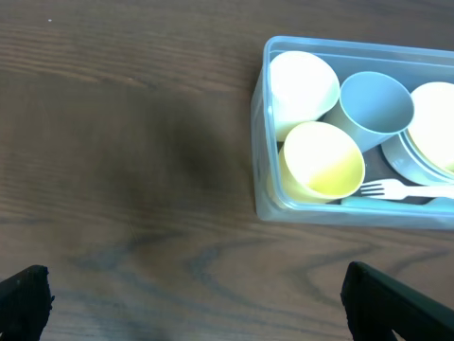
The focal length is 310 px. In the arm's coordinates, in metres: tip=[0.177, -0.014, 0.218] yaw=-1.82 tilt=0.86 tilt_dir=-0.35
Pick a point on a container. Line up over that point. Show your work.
Container: at (416, 65)
Where the gripper would land: (163, 293)
Gap right in the image ≈ 0.270 m
Gap up in the image ≈ 0.236 m
Image right, in the arm's axes = (cos(yaw), sin(yaw)) = (cos(-1.82), sin(-1.82)) = (-0.247, -0.969)
Image up, in the arm's axes = (-sin(yaw), cos(yaw)) = (0.969, -0.247)
Move = gap right · image right + gap up · image up = 0.270 · (-0.247, -0.969) + 0.236 · (0.969, -0.247) = (0.162, -0.320) m
New position = tip + move = (0.177, -0.014) + (0.162, -0.320) = (0.339, -0.334) m
Distance to move = √(0.162² + (-0.320)²) = 0.359 m
Lined up before moving (within 0.02 m)? 0.359 ≥ 0.02, so no
